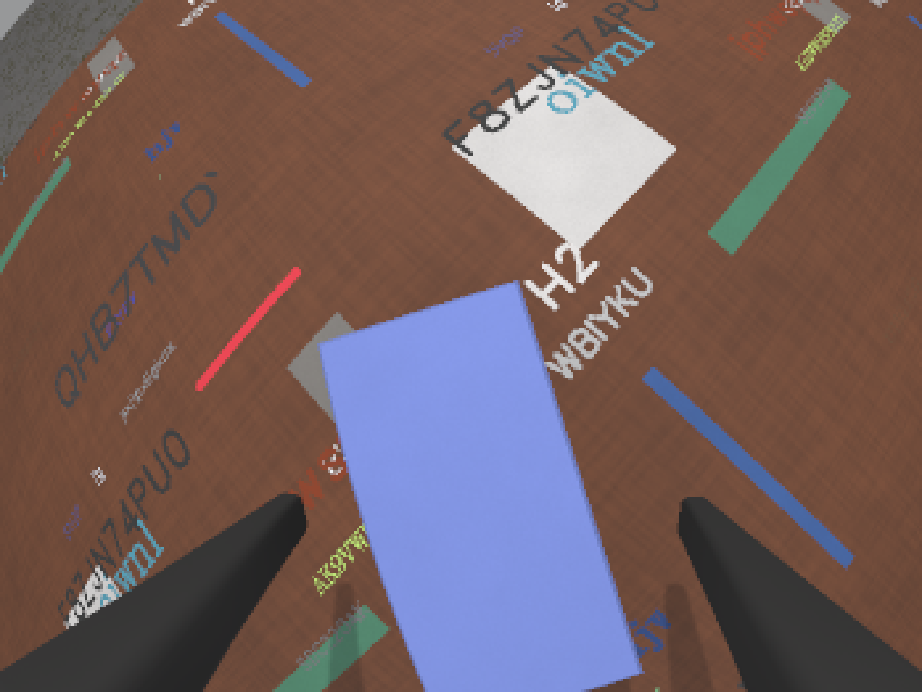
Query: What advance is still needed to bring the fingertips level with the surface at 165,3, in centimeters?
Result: 11.1 cm
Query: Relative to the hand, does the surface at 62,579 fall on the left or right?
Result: left
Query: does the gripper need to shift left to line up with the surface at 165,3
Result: yes
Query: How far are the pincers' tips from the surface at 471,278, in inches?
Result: 2.5 in
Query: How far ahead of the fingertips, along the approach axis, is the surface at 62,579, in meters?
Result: 0.005 m
